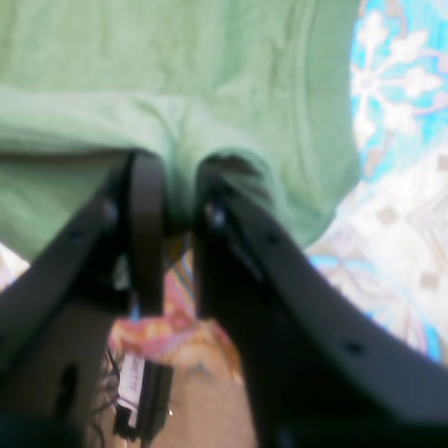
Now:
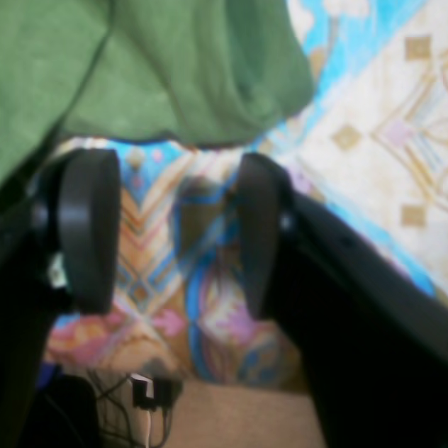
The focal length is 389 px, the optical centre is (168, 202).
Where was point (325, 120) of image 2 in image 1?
[373, 201]
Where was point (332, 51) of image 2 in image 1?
[385, 153]
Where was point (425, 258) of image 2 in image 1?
[435, 314]
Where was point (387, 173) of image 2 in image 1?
[414, 247]
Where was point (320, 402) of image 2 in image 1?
on the gripper
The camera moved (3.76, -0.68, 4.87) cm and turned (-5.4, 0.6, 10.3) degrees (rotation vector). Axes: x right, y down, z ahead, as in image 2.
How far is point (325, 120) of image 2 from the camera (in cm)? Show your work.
Match in image 1: (373, 201)
Lens distortion: small
Without the rotation = (373, 201) rotated by (5.4, -0.6, -10.3) degrees = (363, 128)
Disparity in x = 363 - 325 = 38 px
Pixels from centre = 363 - 168 = 195 px
Depth = (focal length · move right - pixels from centre · move ahead) / disparity = (389 · 3.76 - 195 · 4.87) / 38 = (1462.64 - 949.65) / 38 = 512.99 / 38 = 13.5 cm
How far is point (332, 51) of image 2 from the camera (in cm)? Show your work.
Match in image 1: (385, 153)
Lens distortion: small
Without the rotation = (385, 153) rotated by (5.4, -0.6, -10.3) degrees = (369, 77)
Disparity in x = 369 - 332 = 37 px
Pixels from centre = 369 - 168 = 201 px
Depth = (focal length · move right - pixels from centre · move ahead) / disparity = (389 · 3.76 - 201 · 4.87) / 37 = (1462.64 - 978.87) / 37 = 483.77 / 37 = 13.1 cm
